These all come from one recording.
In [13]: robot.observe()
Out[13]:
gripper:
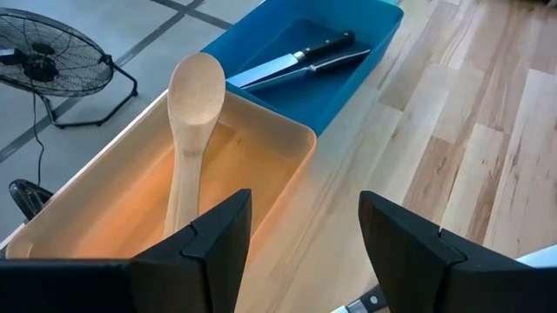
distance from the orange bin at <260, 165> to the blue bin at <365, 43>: 280 mm.
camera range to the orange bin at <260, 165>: 357 mm.
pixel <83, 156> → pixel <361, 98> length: 1517 mm.
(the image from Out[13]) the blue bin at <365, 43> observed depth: 463 mm.
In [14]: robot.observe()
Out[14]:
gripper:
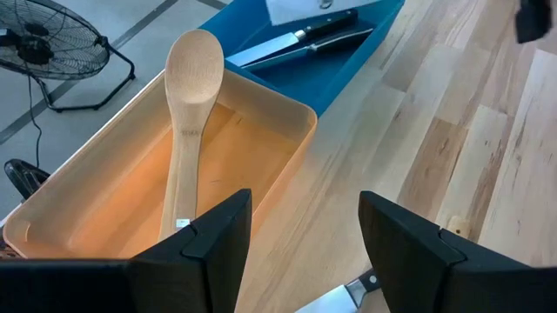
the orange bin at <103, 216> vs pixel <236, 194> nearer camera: Pixel <236, 194>.
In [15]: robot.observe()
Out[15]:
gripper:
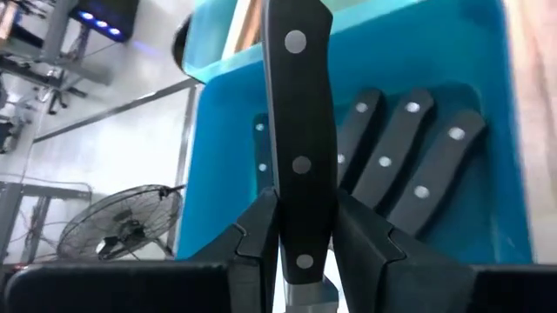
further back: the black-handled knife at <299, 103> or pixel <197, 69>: Pixel <197, 69>.
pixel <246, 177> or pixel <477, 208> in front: Pixel <477, 208>.
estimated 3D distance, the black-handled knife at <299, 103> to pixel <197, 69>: 162 mm.
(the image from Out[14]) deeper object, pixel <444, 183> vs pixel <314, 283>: Pixel <444, 183>.
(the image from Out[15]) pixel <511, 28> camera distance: 158 mm.
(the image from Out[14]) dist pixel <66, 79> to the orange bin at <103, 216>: 1487 mm.
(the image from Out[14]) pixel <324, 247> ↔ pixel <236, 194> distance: 214 mm.
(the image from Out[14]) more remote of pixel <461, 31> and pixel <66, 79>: Pixel <66, 79>.
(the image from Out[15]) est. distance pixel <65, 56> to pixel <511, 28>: 3752 mm.
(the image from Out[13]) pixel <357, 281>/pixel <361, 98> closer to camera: Pixel <357, 281>.
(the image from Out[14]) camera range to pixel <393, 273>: 79 mm.
